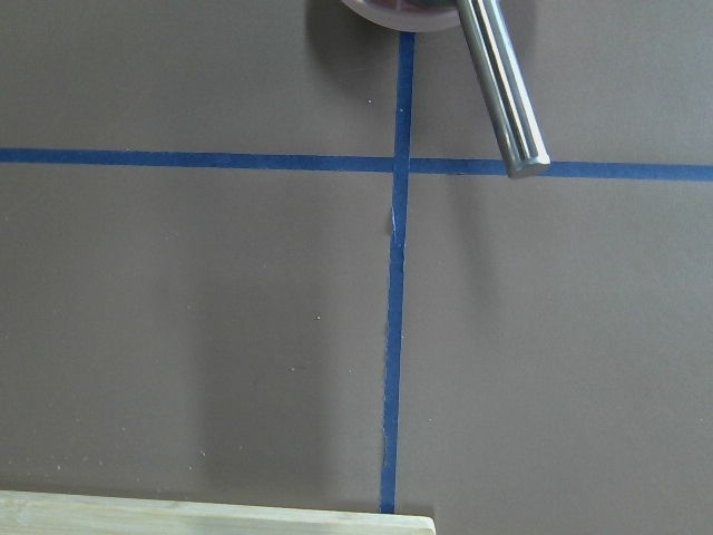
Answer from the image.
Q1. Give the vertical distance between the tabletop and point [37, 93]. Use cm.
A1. 0.0 centimeters

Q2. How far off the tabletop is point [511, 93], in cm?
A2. 10.9 centimeters

